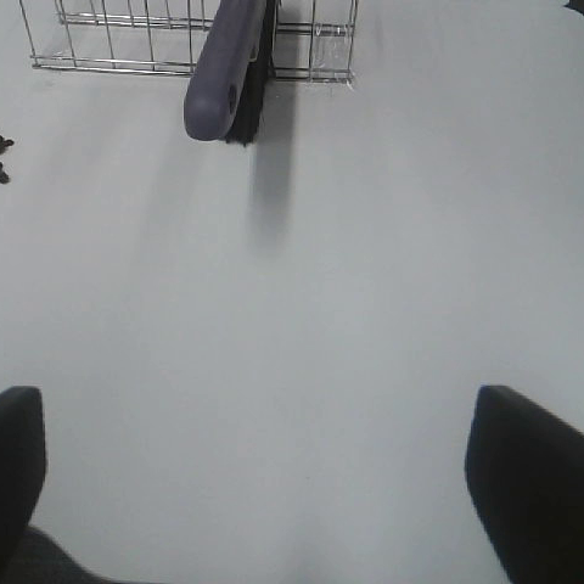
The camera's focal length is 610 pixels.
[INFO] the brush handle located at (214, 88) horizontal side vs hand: Left.
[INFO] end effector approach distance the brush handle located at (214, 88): 254 millimeters.
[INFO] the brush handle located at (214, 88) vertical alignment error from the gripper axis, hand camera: 46 millimeters up.
